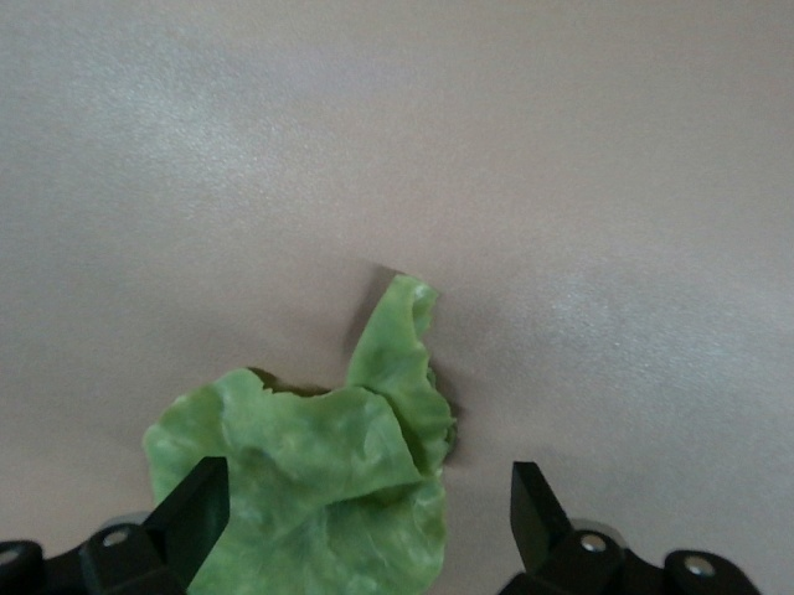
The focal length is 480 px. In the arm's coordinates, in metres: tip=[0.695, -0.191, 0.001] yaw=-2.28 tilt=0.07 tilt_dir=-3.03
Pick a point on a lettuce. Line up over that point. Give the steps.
Lettuce: at (316, 485)
Where the gripper would land: (370, 484)
Gap right in the picture ≈ -0.017 m
Gap up in the picture ≈ 0.003 m
Picture right, in the arm's axes = (cos(yaw), sin(yaw)) = (cos(-2.28), sin(-2.28)) = (-0.651, -0.759)
Picture up, in the arm's axes = (-sin(yaw), cos(yaw)) = (0.759, -0.651)
Move = gap right · picture right + gap up · picture up = -0.017 · (-0.651, -0.759) + 0.003 · (0.759, -0.651) = (0.013, 0.011) m
Target = tip + move = (0.695, -0.191) + (0.013, 0.011) = (0.708, -0.180) m
Distance to move = √(0.013² + 0.011²) = 0.017 m
Already lined up (within 0.02 m)? 0.017 < 0.02, so yes
